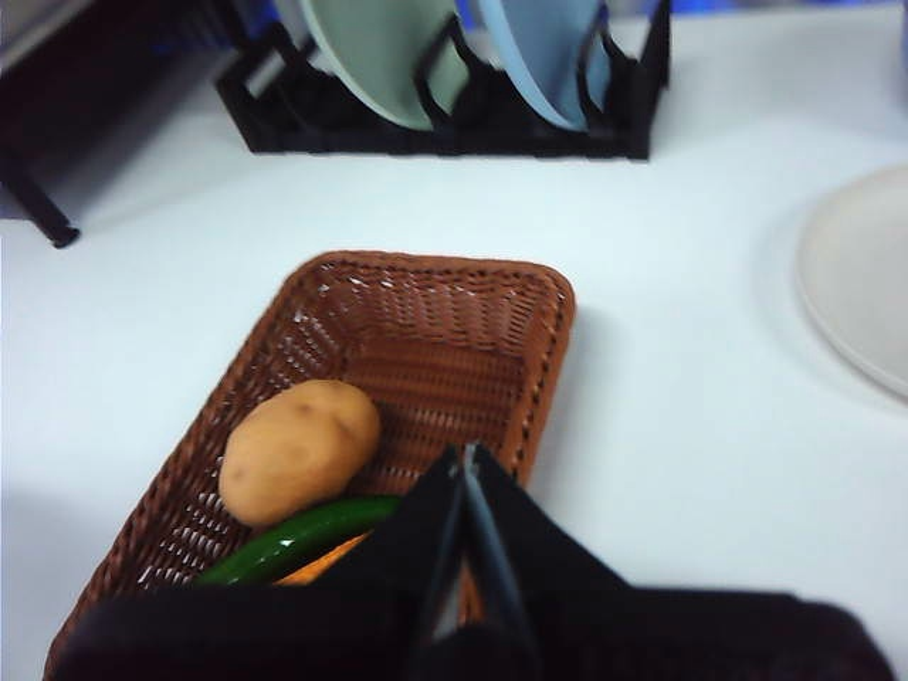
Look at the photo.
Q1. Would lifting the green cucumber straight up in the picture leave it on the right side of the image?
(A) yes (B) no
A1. B

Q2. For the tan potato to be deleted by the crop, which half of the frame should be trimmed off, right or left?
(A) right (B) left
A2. B

